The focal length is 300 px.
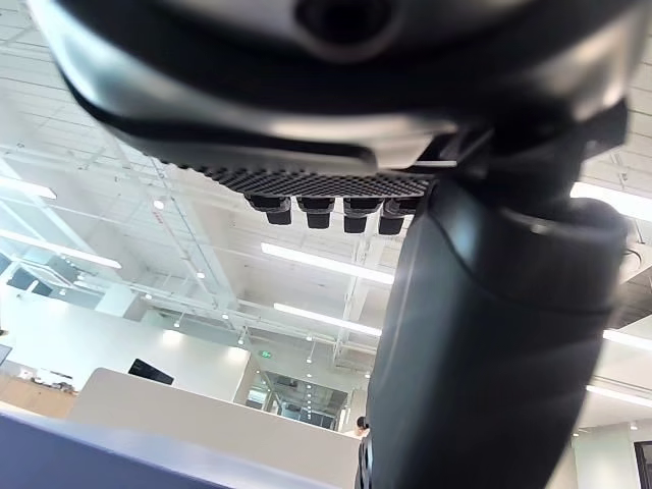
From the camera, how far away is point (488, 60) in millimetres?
40

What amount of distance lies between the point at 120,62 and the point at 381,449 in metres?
0.079

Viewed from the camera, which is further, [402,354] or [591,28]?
[402,354]

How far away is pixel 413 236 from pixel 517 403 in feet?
0.108

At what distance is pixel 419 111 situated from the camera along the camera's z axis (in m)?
0.043

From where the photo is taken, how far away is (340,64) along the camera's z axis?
0.136ft

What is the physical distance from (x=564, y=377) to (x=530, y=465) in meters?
0.016

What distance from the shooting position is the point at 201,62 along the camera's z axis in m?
0.040

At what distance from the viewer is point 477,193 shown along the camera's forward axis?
48 millimetres

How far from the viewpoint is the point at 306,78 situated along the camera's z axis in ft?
0.137

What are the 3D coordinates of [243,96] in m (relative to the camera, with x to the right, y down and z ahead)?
(-0.013, -0.023, 0.042)

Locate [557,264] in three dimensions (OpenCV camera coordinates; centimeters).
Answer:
(3.0, 0.1, 4.2)

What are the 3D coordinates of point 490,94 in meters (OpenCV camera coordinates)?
(0.021, -0.023, 0.041)

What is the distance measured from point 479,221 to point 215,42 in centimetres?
4.5

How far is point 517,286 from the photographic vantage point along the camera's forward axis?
4.3 cm

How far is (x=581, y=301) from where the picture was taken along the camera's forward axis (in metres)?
0.041

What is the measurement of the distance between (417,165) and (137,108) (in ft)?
0.149

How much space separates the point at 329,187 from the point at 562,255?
5.1cm

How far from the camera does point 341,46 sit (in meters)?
0.040
